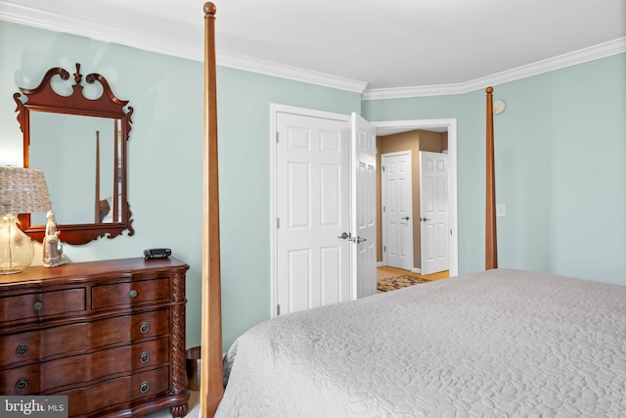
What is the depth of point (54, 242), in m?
2.068
